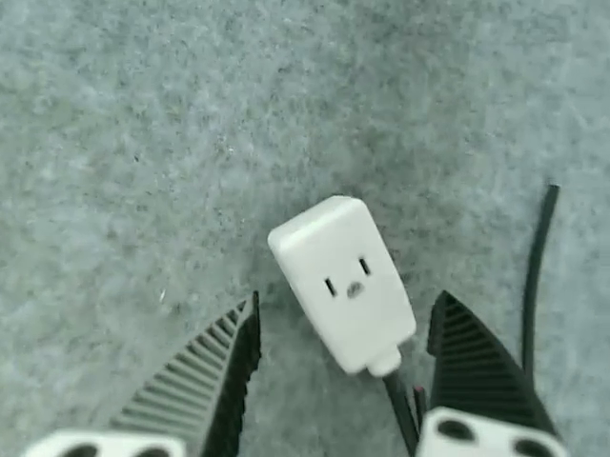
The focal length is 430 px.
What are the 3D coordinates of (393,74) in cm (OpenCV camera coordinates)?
(3.2, -5.5, 15.5)

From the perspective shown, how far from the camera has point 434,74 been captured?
0.519ft

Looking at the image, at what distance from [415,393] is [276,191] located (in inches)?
3.47

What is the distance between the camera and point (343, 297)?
0.129 metres

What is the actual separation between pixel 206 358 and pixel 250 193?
0.207 ft

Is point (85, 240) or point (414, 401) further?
point (414, 401)

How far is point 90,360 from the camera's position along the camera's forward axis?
133 millimetres

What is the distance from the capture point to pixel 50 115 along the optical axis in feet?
0.428

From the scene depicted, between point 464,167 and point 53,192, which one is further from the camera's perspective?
point 464,167

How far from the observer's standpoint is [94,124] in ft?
0.437

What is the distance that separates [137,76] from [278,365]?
104mm

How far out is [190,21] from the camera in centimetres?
14.0

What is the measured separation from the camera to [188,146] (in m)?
0.139

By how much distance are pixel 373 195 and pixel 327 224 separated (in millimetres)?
35

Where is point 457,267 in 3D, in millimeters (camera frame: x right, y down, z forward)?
(58, 14, 161)

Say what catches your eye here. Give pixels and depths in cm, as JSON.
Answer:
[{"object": "white outlet socket", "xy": [343, 280], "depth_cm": 12.8}]

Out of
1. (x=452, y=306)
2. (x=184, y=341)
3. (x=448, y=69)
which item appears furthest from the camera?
(x=448, y=69)

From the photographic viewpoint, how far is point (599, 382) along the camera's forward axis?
175 millimetres
